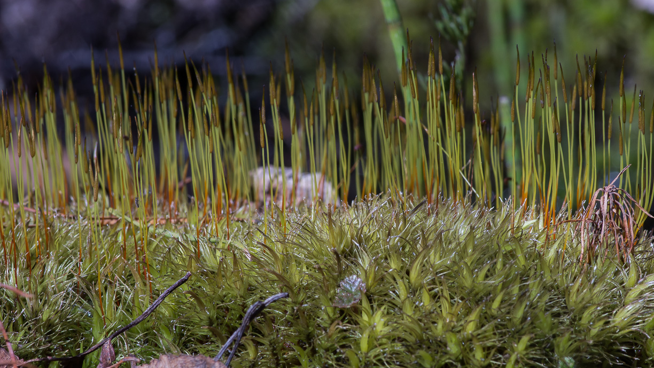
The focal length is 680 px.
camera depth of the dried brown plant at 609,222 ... 151 millimeters
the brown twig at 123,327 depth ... 133 millimeters
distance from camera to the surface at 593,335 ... 131 millimeters
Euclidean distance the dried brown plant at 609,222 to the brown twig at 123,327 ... 104 millimeters
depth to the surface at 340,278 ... 141 millimeters
